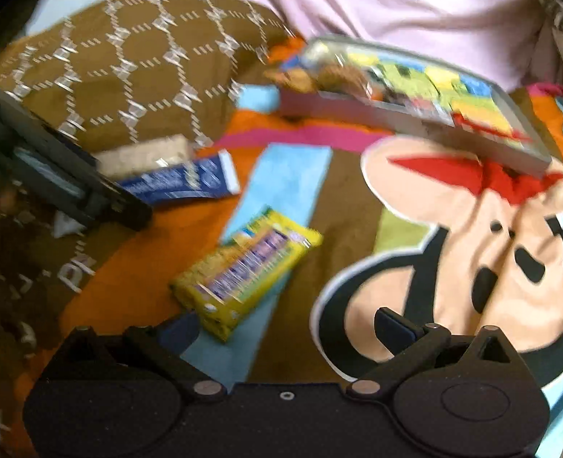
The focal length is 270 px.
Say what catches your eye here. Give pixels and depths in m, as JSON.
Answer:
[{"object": "tray", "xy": [391, 114], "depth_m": 0.241}, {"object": "yellow snack bar", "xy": [244, 271], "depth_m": 0.179}, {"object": "blue sachet", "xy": [183, 179], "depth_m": 0.215}]

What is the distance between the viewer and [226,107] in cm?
31.2

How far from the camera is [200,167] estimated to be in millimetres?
223

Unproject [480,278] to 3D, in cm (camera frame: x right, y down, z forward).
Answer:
(17.2, 4.0, 18.4)

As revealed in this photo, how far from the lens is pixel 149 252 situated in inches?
7.58

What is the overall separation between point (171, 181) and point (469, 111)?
0.405 m

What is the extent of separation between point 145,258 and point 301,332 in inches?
5.04

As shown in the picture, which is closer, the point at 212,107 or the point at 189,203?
the point at 189,203

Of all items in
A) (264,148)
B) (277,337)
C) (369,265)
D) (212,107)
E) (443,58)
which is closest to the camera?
(277,337)

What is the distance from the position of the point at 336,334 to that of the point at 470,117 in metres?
0.352

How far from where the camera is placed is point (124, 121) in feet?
0.867

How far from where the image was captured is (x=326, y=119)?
27.7 centimetres

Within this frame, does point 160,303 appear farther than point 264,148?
No

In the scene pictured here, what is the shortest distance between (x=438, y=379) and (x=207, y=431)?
5.4 cm

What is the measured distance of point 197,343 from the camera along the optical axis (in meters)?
0.150

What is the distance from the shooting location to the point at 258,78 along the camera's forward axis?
33.8cm

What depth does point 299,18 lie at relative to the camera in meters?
0.377

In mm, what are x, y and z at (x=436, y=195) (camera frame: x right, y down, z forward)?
(150, -35, 230)
